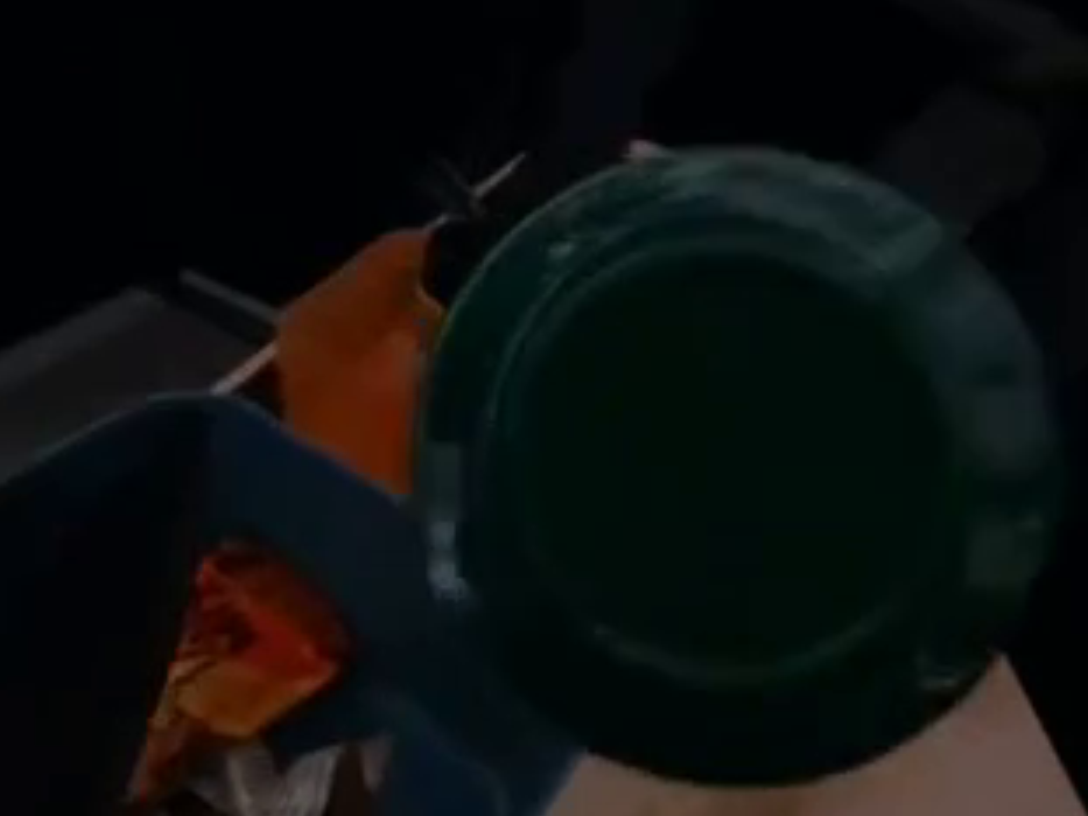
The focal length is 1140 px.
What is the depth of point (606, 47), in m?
0.146
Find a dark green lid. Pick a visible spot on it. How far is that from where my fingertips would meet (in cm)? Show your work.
Where the fingertips would meet: at (595, 464), depth ≈ 11.0 cm
Dark green lid: at (736, 460), depth ≈ 7.9 cm
Ahead = object depth - fingertip depth = 7.9 - 11.0 = -3.1 cm
Right of the fingertips ≈ 0.7 cm
Down from the fingertips ≈ -0.6 cm
Distance = sqrt(ahead^2 + right^2 + down^2) = sqrt((-3.1)^2 + 0.7^2 + (-0.6)^2) = 3.2 cm
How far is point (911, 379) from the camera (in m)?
0.077
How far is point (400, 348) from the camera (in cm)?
58.8
